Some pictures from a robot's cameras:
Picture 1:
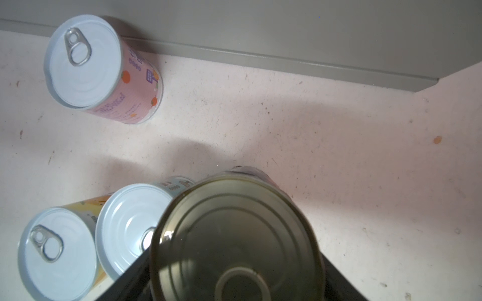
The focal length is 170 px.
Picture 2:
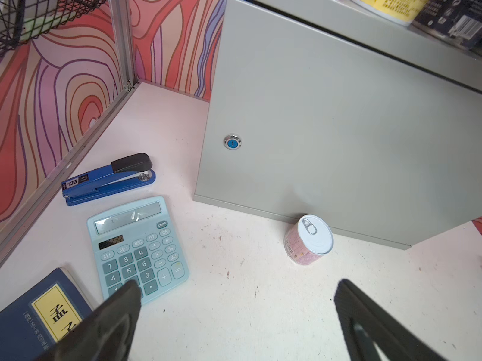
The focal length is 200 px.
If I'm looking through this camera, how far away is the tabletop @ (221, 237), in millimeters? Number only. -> 396
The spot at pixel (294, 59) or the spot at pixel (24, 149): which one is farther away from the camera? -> spot at pixel (24, 149)
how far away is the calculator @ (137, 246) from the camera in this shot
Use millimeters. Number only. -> 323
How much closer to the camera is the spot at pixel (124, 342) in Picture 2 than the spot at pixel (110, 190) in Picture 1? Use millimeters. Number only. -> 112
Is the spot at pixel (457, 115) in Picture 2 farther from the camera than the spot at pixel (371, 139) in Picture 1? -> Yes.
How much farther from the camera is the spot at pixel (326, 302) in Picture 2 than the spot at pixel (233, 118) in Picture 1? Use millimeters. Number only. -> 201
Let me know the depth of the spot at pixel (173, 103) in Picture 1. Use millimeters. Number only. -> 193
